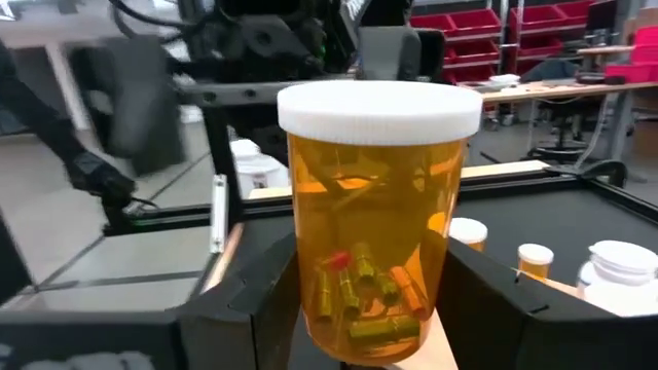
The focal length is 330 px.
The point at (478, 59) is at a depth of 4.230 meters.
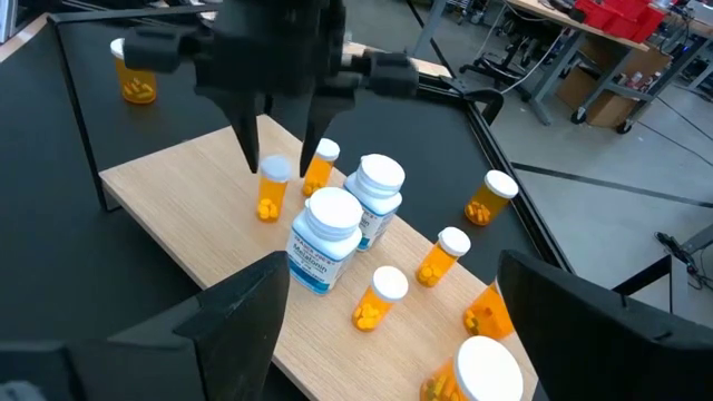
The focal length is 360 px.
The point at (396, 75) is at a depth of 0.231 meters.
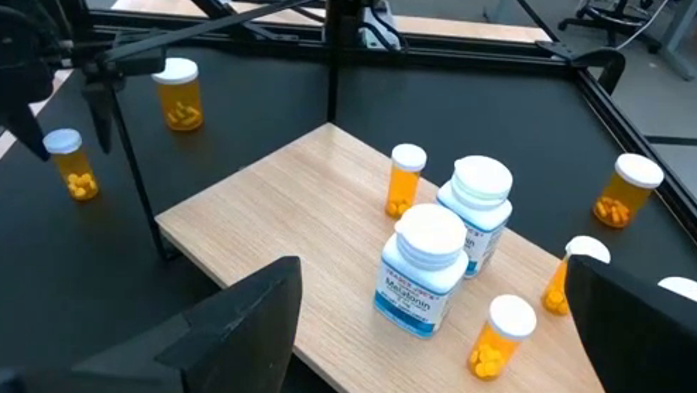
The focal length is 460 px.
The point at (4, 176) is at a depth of 0.458 meters.
